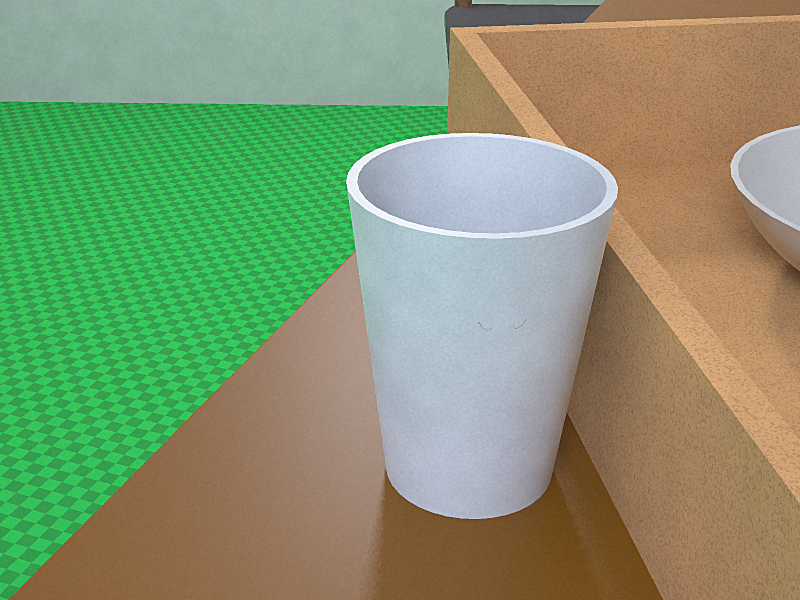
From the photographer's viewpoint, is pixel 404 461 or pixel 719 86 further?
pixel 719 86

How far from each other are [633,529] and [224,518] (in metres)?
0.12

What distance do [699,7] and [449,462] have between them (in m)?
0.64

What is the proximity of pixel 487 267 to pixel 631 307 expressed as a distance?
54mm

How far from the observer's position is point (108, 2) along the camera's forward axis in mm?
2734

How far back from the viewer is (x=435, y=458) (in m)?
0.34

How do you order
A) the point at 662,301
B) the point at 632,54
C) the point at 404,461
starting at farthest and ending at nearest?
the point at 632,54 > the point at 404,461 > the point at 662,301

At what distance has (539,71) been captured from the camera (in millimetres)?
556

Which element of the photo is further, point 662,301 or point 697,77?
point 697,77

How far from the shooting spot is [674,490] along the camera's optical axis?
0.31 m

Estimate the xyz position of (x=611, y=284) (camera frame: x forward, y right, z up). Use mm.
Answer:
(345, 62, 5)

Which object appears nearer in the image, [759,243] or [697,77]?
[759,243]

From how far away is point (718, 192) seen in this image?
56.3 centimetres

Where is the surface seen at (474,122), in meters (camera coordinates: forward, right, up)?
(0.512, 0.033, 0.077)

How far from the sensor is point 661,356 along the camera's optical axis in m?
0.31

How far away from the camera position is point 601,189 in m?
0.33

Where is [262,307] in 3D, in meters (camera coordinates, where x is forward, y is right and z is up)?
(1.951, -0.229, -0.012)

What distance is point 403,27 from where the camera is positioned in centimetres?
275.7

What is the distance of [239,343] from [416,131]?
1.00 metres

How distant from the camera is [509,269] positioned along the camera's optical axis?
300mm

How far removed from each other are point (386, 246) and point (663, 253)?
0.747 ft

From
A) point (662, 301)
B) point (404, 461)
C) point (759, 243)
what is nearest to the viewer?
point (662, 301)

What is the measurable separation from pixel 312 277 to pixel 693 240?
155.8 cm
